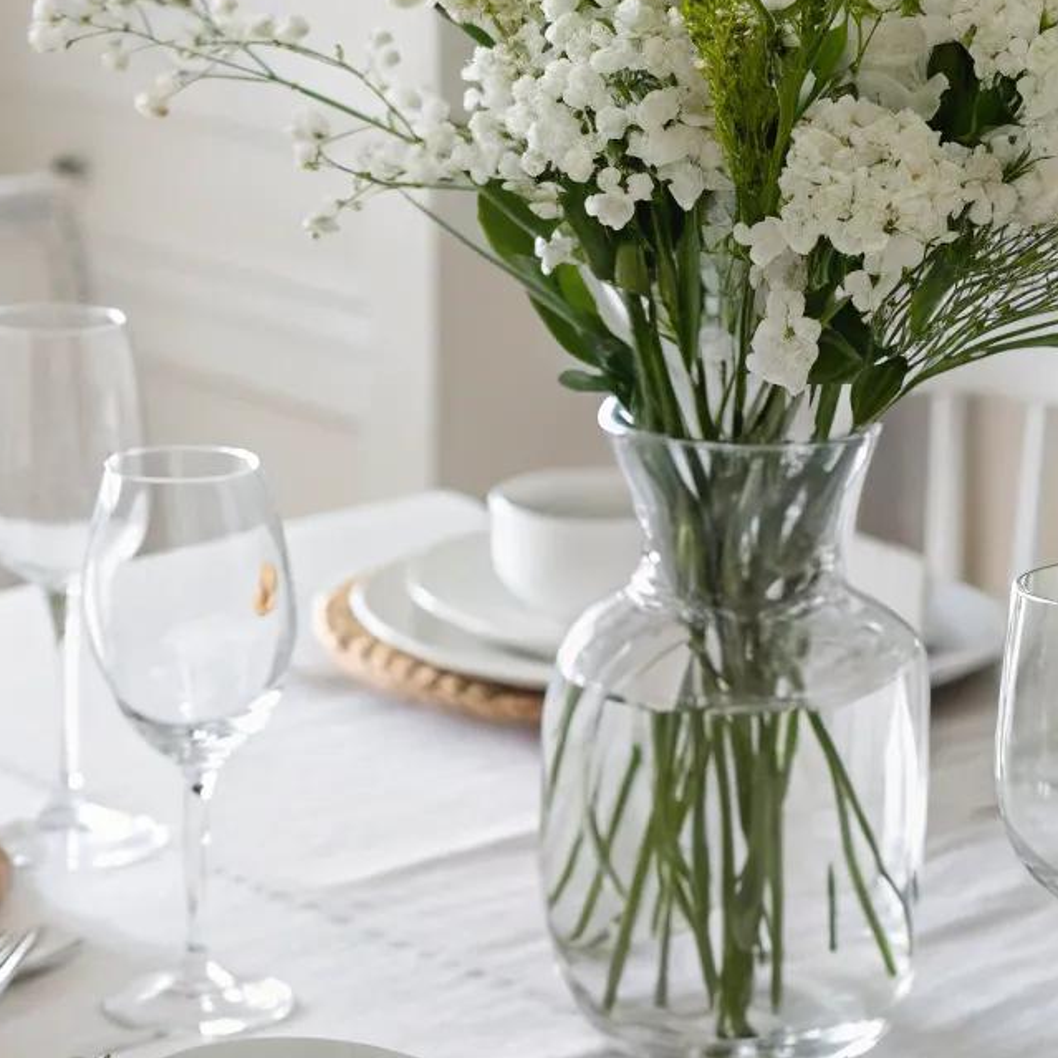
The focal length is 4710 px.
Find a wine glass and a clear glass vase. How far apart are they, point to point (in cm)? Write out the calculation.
Wine glass: pixel (192, 673), depth ~ 190.5 cm
Clear glass vase: pixel (739, 770), depth ~ 185.4 cm
Offset in the image plane ~ 21.9 cm
Depth offset = 190.5 - 185.4 = 5.1 cm
Distance = sqrt(offset in the image plane**2 + depth offset**2) = sqrt(21.9**2 + 5.1**2) = 22.5 cm
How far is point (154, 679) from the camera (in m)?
1.905
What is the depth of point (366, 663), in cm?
233.7
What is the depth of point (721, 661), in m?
1.852
